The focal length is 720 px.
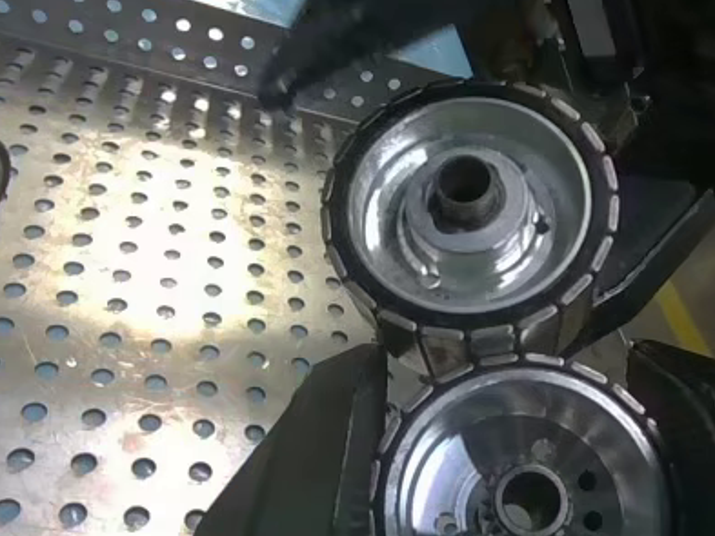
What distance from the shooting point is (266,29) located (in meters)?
0.340

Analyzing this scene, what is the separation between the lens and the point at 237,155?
1.020 ft

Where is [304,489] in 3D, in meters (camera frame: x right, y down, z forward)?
(-0.005, 0.023, 0.073)

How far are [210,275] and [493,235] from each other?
173 mm

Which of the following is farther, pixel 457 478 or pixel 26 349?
pixel 26 349

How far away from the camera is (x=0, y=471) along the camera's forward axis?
7.06 inches

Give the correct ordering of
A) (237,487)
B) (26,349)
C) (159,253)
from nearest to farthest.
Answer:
1. (237,487)
2. (26,349)
3. (159,253)

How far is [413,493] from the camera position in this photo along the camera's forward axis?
0.091 m

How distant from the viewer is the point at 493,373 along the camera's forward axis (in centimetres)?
9.2

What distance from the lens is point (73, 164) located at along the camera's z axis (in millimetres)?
273

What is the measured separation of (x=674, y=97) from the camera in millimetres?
132

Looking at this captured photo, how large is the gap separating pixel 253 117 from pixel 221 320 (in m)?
0.132

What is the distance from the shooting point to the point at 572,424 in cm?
8.9

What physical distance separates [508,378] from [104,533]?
126 mm

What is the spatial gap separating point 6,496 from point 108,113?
0.576 ft

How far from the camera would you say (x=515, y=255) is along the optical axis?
9.4cm

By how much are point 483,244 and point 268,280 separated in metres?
0.172

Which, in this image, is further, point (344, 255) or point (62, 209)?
point (62, 209)

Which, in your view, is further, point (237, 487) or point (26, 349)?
point (26, 349)

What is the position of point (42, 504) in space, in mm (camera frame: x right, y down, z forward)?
(-75, 57, 176)

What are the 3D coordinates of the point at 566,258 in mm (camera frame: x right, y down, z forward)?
(28, -1, 93)

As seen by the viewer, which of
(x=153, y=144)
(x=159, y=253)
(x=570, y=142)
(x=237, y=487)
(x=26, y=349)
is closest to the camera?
(x=237, y=487)

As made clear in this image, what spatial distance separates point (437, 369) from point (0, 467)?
12.8 cm
